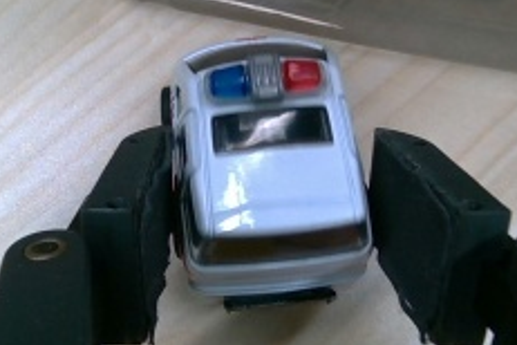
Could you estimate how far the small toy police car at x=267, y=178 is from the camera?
86 mm.
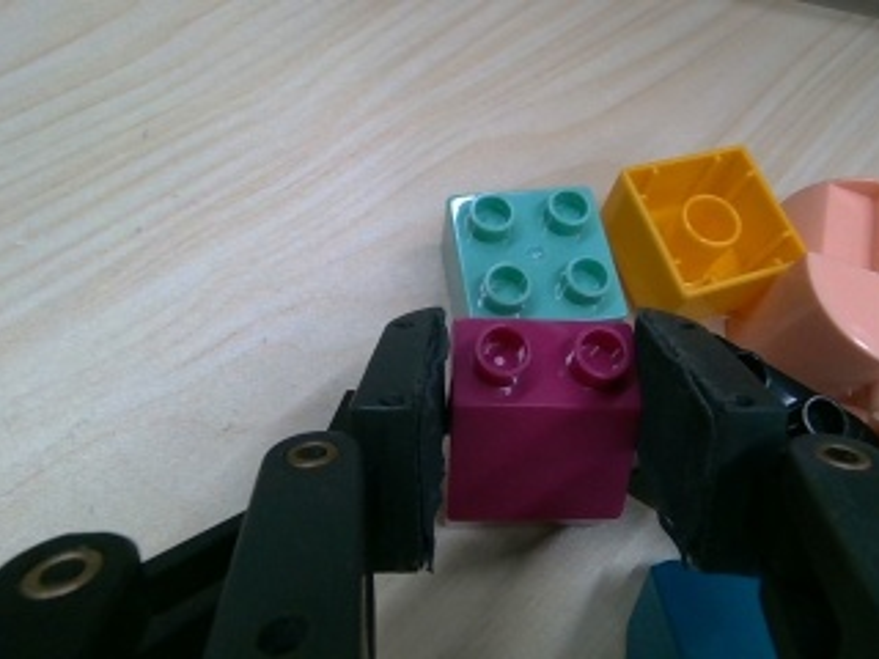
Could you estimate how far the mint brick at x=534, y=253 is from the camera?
119 mm.
